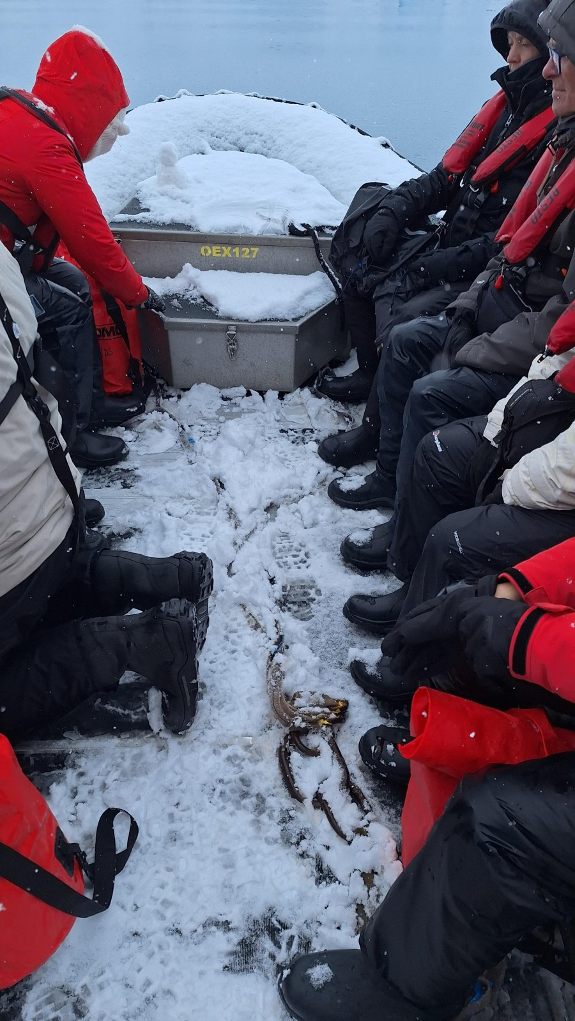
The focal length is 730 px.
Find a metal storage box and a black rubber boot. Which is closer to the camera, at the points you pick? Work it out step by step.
Metal storage box: at (218, 337), depth: about 250.0 cm
Black rubber boot: at (147, 654), depth: about 145.9 cm
Comparison: 145.9 < 250.0
Closer: black rubber boot
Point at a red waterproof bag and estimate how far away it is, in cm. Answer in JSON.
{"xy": [114, 338], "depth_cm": 241.4}
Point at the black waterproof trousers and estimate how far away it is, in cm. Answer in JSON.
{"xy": [424, 395], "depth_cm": 179.3}
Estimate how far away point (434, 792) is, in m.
1.219
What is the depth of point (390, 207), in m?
2.343
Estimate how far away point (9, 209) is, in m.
1.954
